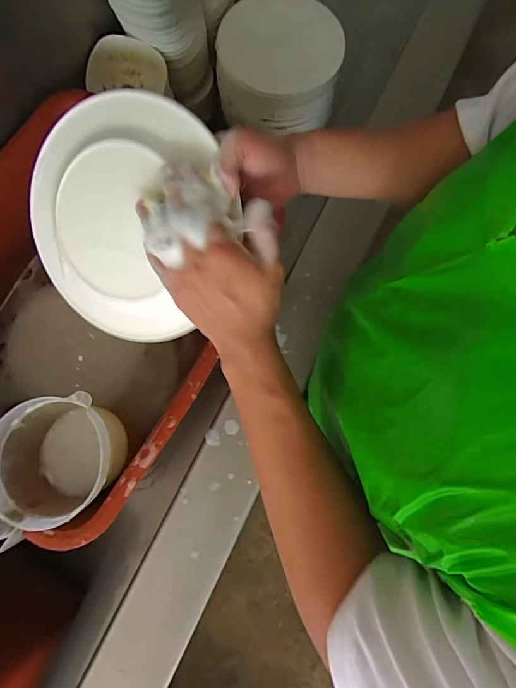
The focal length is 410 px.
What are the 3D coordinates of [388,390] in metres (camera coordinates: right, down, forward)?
(0.086, 0.030, 0.276)

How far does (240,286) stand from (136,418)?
1.501 ft

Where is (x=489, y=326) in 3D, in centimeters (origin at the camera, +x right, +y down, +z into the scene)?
(11.5, -1.0, 20.4)

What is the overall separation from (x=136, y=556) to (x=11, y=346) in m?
0.44

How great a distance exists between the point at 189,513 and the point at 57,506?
0.17m

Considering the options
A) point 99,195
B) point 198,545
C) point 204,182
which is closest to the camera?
point 204,182

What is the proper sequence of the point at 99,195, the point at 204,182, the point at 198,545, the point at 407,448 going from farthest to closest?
the point at 198,545 > the point at 99,195 > the point at 204,182 > the point at 407,448

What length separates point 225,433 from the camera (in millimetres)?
620

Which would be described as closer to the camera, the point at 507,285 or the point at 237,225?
the point at 507,285

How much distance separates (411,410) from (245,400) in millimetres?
151

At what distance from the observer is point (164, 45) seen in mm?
644

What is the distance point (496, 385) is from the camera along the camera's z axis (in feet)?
0.63

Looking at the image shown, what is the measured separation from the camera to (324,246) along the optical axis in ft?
2.12

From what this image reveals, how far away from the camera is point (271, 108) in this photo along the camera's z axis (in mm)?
731

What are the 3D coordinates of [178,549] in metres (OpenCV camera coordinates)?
(-0.111, 0.282, 0.597)

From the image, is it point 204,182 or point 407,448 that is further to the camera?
point 204,182

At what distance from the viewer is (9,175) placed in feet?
1.90

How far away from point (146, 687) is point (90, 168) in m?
0.65

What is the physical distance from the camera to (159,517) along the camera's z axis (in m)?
0.80

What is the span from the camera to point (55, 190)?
0.40 metres

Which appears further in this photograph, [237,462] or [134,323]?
[237,462]

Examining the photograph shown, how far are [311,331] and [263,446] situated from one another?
32.4 centimetres

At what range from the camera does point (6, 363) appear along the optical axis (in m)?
0.72
